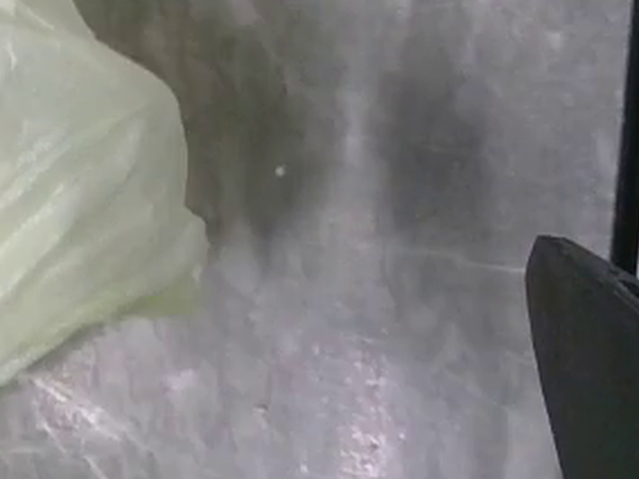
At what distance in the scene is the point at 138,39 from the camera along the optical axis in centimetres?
24.6

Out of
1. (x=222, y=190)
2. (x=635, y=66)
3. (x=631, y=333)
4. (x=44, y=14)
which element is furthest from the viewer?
(x=222, y=190)

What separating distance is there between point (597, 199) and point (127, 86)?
0.12 meters

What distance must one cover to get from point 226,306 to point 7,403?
68 millimetres

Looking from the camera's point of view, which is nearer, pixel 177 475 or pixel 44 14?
pixel 44 14

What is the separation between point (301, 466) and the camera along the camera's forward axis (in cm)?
25.7

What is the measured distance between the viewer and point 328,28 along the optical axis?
0.781 ft

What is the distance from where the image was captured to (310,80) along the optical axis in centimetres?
24.1

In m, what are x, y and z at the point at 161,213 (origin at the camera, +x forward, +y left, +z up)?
(0.191, 0.031, 0.005)

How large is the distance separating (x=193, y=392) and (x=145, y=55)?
0.09 m

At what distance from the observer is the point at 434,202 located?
9.47 inches

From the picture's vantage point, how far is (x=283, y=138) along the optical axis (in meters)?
0.24

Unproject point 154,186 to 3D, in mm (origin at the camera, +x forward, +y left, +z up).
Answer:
(188, 32, 10)

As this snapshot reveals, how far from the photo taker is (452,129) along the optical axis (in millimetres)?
237

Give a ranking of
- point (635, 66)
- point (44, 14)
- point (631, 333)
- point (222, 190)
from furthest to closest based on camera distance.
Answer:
point (222, 190), point (635, 66), point (44, 14), point (631, 333)

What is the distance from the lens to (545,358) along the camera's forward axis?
0.14 meters

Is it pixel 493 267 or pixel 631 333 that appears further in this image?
pixel 493 267

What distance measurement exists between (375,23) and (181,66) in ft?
0.17

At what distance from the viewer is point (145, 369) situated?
26.0 centimetres

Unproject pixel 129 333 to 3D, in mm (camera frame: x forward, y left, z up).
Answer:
(259, 50, -24)

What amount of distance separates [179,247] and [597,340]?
99 mm
